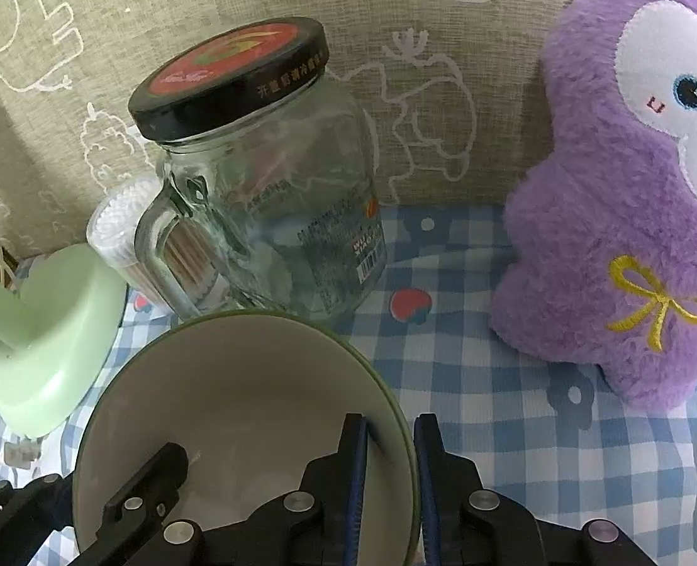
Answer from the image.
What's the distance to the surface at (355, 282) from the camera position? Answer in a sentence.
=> The surface at (355, 282) sits 19 cm from the camera.
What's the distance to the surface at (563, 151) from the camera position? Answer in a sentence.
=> The surface at (563, 151) sits 12 cm from the camera.
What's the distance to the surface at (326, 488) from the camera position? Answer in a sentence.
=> The surface at (326, 488) sits 8 cm from the camera.
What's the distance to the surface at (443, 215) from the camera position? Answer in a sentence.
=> The surface at (443, 215) sits 23 cm from the camera.
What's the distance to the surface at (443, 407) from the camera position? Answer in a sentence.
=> The surface at (443, 407) sits 17 cm from the camera.
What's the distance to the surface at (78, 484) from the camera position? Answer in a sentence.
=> The surface at (78, 484) sits 10 cm from the camera.
